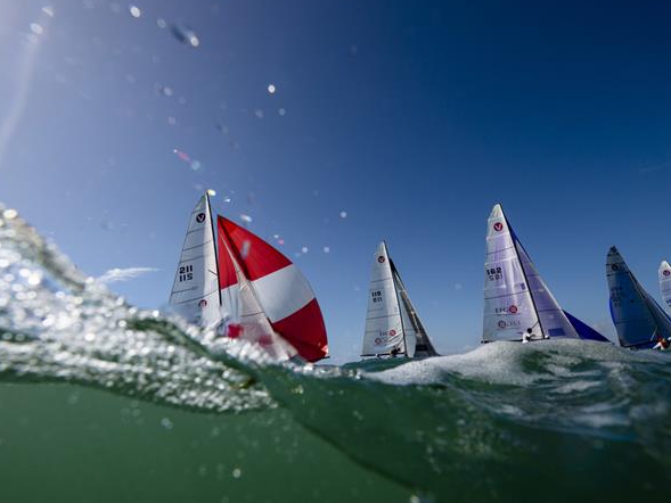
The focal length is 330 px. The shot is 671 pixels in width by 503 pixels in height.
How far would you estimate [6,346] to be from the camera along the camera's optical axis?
406cm

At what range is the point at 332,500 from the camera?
116 inches

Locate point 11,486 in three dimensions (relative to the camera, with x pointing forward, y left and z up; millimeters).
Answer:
(3408, 3530, -2570)

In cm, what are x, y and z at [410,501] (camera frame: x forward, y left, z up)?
(288, -64, -217)

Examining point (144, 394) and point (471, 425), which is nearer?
point (471, 425)

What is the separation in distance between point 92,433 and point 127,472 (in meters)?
1.31

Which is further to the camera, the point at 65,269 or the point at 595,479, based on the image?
the point at 65,269

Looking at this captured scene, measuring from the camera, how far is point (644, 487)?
2450 millimetres

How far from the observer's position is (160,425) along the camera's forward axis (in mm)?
4061

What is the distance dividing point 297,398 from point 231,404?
85 cm

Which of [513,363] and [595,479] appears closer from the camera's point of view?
[595,479]

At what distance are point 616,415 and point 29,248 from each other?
22.6 feet

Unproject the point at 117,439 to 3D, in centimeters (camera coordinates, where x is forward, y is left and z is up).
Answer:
(391, 268, -232)

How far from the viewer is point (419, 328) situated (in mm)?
18654

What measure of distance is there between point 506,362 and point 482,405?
2.96m

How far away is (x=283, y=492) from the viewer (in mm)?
2963

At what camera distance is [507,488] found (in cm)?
263

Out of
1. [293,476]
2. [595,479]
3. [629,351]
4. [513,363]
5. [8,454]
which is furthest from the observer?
[629,351]

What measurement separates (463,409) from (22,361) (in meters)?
5.61

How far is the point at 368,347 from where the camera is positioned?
59.8 feet

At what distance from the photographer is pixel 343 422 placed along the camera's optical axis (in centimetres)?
357

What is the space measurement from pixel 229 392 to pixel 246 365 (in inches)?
16.0

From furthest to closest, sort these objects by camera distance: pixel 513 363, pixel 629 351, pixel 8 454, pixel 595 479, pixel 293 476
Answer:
pixel 629 351 > pixel 513 363 > pixel 8 454 > pixel 293 476 > pixel 595 479
